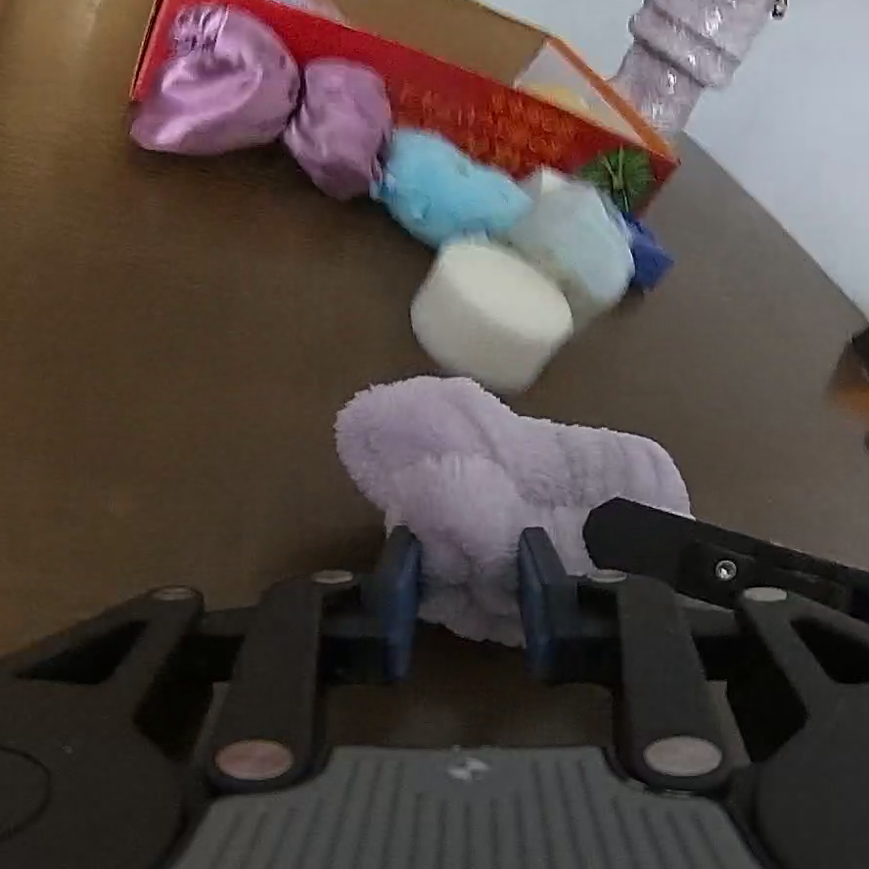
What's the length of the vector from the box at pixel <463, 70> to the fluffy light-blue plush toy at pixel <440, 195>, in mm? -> around 82mm
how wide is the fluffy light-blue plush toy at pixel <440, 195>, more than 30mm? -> yes
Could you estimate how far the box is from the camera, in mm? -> around 354mm
